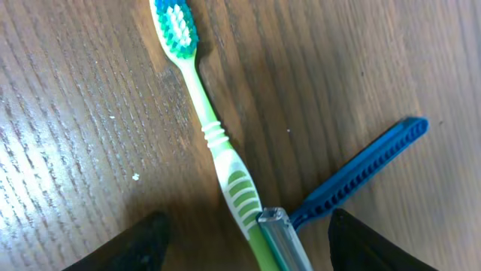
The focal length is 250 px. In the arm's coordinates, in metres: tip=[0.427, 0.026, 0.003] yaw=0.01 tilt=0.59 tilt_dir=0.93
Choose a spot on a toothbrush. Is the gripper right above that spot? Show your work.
Toothbrush: pixel (176, 30)
Where the gripper would land: (237, 220)
Offset right in the picture ~ -0.025 m
Offset up in the picture ~ 0.070 m
Picture right, in the arm's axes = (cos(yaw), sin(yaw)) = (cos(0.01), sin(0.01)) = (1.000, 0.010)
Picture up, in the arm's axes = (-sin(yaw), cos(yaw)) = (-0.010, 1.000)
Move = offset right * picture right + offset up * picture up = -0.025 * (1.000, 0.010) + 0.070 * (-0.010, 1.000) = (-0.026, 0.070) m
New position = tip + move = (0.427, 0.026) + (-0.026, 0.070) = (0.401, 0.096) m
Length of the move = sqrt((-0.026)**2 + 0.070**2) = 0.075 m
Lined up (within 0.02 m)? 0.075 >= 0.02, so no
